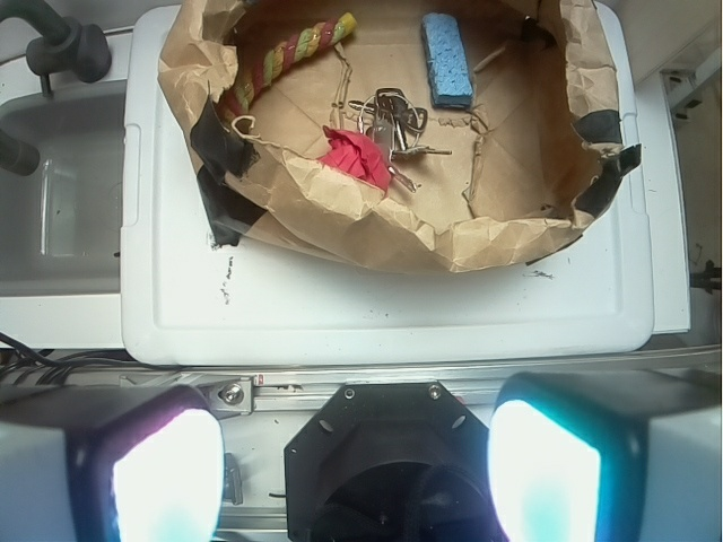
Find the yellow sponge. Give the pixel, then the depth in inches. No yellow sponge in view
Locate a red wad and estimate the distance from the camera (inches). <359, 158>, 9.6in
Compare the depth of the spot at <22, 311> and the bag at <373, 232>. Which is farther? spot at <22, 311>
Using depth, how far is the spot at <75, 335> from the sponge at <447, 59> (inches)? 14.3
